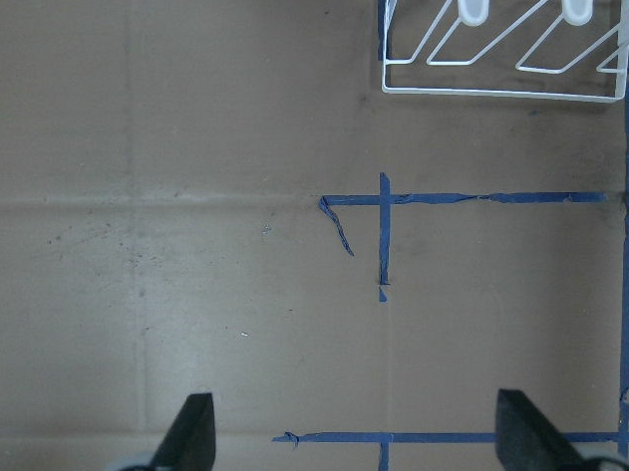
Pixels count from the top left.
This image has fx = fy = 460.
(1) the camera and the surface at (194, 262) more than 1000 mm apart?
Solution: no
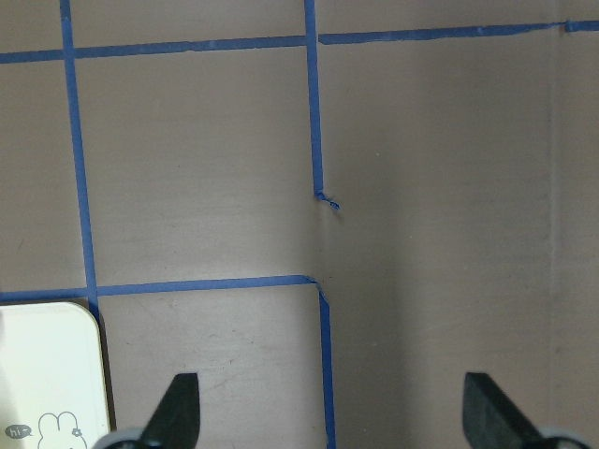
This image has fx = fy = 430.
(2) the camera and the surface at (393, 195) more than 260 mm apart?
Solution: yes
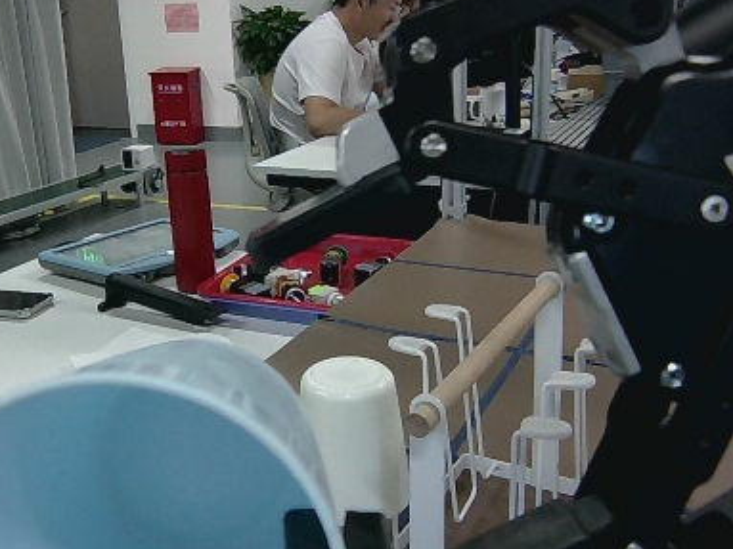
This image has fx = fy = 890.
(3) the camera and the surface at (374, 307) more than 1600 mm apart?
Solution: no
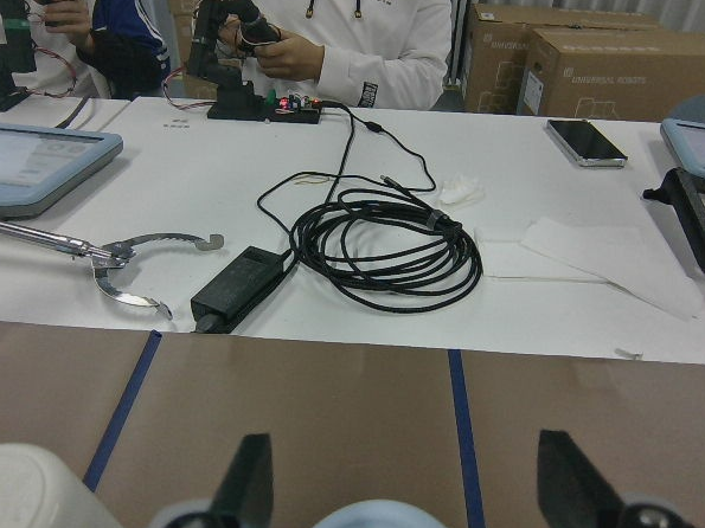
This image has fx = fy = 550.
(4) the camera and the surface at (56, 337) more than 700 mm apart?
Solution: no
